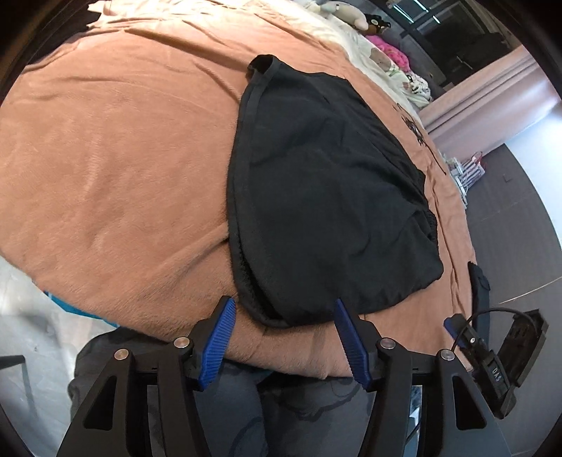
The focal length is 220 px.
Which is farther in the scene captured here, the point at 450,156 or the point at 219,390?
the point at 450,156

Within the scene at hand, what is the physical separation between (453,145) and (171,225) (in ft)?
6.599

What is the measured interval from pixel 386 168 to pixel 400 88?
159.0 centimetres

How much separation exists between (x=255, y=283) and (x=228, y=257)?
0.85 inches

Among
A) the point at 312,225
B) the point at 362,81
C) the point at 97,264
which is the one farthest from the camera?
the point at 362,81

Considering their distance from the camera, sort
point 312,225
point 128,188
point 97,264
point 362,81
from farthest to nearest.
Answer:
point 362,81 > point 312,225 > point 128,188 > point 97,264

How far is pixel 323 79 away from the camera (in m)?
0.316

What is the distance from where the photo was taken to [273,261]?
0.391 ft

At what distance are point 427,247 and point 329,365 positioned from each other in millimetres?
186

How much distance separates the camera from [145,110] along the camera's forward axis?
4.94 inches

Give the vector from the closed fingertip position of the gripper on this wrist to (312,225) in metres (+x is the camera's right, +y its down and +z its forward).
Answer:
(0.021, -0.046, 0.010)

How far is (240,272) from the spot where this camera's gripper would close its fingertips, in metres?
0.033

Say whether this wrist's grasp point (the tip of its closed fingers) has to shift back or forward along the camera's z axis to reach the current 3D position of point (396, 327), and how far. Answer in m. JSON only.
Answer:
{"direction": "forward", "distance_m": 0.042}

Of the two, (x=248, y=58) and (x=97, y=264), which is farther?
(x=248, y=58)

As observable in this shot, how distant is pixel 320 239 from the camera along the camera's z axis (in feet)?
0.455

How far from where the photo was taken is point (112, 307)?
76mm

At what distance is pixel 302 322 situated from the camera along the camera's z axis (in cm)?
11.5

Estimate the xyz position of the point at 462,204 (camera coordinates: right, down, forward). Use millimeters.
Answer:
(719, -149, 622)

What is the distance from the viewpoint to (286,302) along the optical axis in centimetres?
11.0

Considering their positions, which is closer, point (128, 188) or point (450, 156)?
point (128, 188)

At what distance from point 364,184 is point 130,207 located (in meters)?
0.190

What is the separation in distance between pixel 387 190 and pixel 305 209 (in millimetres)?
123

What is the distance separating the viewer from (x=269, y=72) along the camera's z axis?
0.185 meters

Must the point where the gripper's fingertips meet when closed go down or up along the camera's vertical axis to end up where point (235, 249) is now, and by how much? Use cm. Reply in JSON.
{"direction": "up", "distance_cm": 3.1}

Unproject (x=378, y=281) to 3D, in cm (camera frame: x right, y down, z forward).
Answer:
(7.6, 3.1, 15.4)

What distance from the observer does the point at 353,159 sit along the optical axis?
0.199 m

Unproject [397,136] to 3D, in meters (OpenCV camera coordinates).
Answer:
(0.308, -0.276, 0.460)
